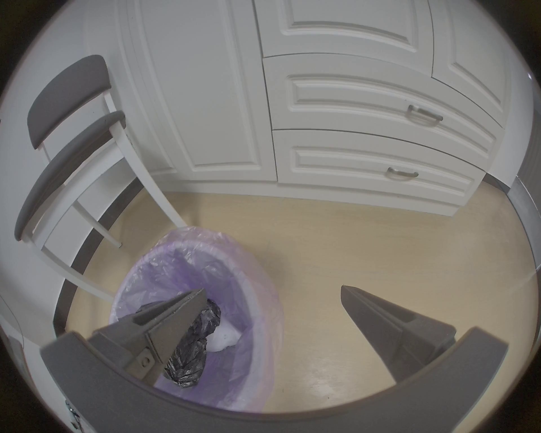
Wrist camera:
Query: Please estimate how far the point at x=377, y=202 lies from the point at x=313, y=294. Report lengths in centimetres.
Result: 40.2
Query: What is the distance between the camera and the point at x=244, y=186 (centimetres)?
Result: 56.6
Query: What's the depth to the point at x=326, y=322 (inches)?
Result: 11.1
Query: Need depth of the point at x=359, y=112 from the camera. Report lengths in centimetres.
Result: 26.9
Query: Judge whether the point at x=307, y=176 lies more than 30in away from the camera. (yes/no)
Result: no
